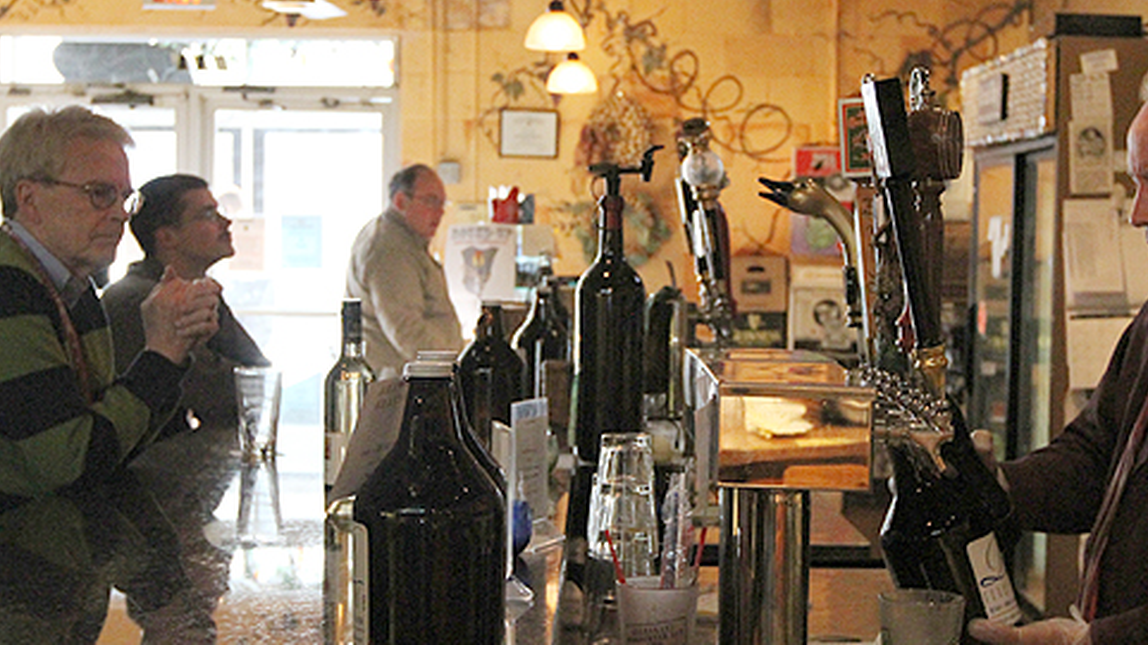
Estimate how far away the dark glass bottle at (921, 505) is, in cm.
143.5
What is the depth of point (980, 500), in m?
1.417
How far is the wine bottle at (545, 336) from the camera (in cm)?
297.7
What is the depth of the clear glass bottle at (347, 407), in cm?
232.4
